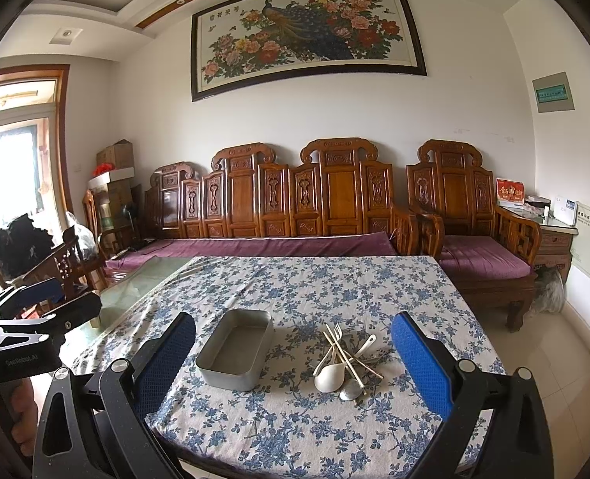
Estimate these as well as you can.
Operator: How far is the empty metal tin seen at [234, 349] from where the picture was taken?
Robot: 0.499 m
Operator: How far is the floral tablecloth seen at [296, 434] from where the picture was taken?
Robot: 0.293 m
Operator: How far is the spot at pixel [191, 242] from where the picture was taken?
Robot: 1.713 m
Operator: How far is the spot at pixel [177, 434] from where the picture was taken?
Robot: 0.275 m
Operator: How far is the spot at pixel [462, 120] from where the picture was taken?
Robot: 1.244 m
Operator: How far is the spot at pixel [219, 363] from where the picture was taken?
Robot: 0.460 m
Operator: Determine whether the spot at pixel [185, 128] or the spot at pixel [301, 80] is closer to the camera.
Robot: the spot at pixel [301, 80]
